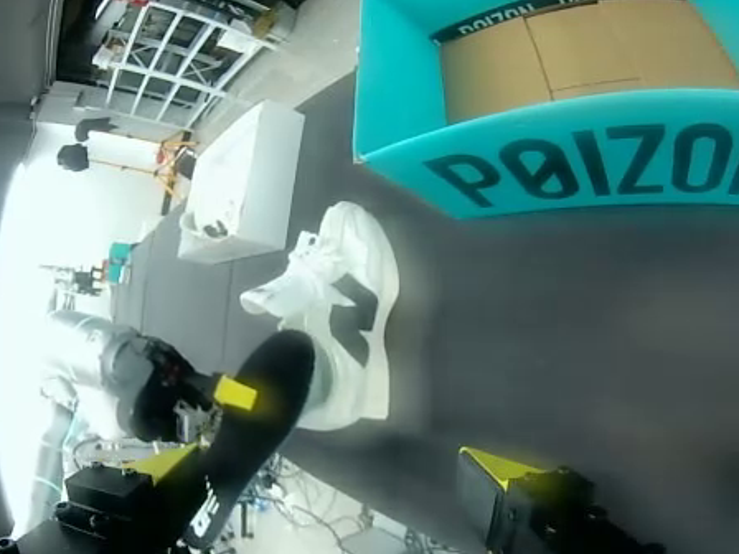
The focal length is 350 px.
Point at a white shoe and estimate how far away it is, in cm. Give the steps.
Pixel: (340, 274)
Edges: (299, 238), (383, 417)
Apparent size = sqrt((383 - 299)^2 + (417 - 238)^2) = 198 px
Actual size ≈ 24.3 cm
Distance = focal length * actual size / apparent size = 350 * 24.3 / 198 = 43.0 cm
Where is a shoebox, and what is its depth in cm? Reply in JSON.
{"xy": [546, 68], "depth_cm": 25.1}
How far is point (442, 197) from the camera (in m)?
0.303
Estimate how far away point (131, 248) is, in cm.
261.5
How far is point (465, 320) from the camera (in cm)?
34.8
